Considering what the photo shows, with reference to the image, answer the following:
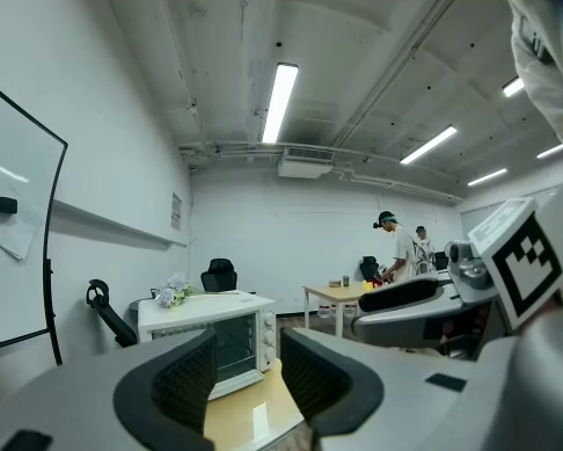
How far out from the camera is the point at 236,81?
1.85m

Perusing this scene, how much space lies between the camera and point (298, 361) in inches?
3.32

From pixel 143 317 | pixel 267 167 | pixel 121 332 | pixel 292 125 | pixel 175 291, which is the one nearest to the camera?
pixel 143 317

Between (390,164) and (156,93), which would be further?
(390,164)

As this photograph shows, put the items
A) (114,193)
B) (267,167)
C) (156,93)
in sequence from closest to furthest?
1. (114,193)
2. (156,93)
3. (267,167)

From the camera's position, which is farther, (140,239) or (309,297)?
(309,297)

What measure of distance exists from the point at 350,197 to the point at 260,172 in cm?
215.9

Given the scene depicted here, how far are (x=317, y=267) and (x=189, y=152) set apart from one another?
10.780 ft

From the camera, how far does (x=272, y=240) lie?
11.332 ft

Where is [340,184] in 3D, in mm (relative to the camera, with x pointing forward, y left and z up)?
(4115, -1379, 955)

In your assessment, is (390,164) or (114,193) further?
(390,164)

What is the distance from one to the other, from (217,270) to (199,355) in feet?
7.71

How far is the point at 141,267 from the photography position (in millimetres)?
1575

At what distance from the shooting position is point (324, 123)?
295.3 cm

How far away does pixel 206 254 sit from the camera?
3101mm

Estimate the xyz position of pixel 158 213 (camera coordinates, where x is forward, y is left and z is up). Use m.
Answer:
(1.838, 1.511, 0.175)

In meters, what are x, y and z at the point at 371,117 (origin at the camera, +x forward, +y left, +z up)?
(2.881, -1.669, 1.950)

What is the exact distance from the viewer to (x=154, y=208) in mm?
1751

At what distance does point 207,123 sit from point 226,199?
58.42 inches

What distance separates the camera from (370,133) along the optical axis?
10.942 feet

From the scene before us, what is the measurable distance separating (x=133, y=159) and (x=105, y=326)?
1561 millimetres

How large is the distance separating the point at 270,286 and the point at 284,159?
239.3 cm

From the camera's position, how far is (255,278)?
3218 millimetres
